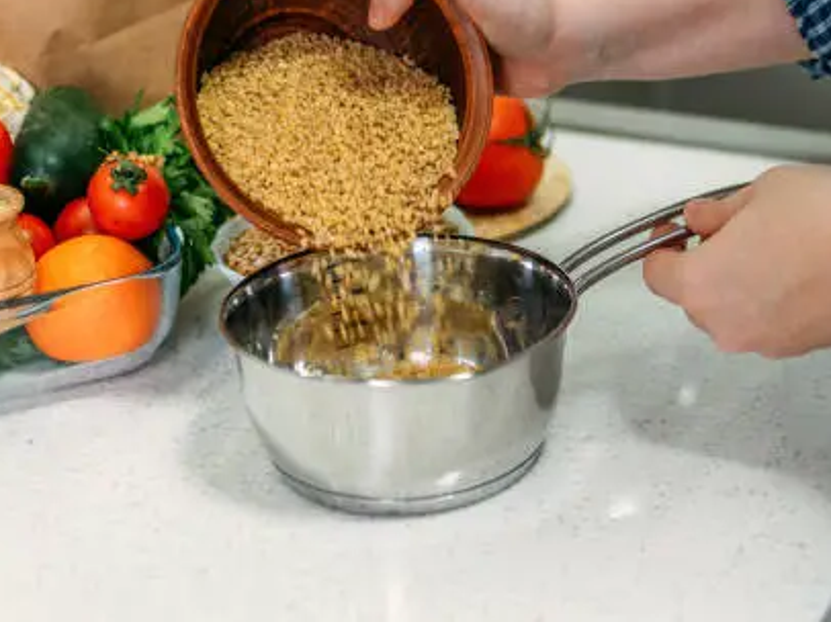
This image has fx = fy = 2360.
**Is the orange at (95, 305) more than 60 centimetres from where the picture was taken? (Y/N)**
Y.

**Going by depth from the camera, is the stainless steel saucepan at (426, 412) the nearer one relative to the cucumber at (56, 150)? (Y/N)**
Y.

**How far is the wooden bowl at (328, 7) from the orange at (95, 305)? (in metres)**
About 0.199 metres.

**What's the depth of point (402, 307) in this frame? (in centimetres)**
About 121.3 centimetres.

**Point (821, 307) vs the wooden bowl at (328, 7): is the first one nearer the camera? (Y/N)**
Y.

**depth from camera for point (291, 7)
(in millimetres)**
About 1227 millimetres.

